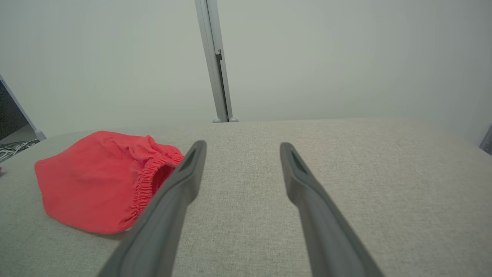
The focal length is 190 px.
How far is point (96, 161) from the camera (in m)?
0.296
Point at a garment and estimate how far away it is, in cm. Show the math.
Location: (101, 179)
Endpoints: (47, 213), (175, 147)
Span in the image = √((175 − 47)² + (213 − 147)²) = 144 px
Real span ≈ 19.6 cm
Distance from the camera = focal length × real span ÷ span in the image = 190 × 19.6 ÷ 144 = 25.9 cm
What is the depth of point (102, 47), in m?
0.669
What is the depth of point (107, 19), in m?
0.617
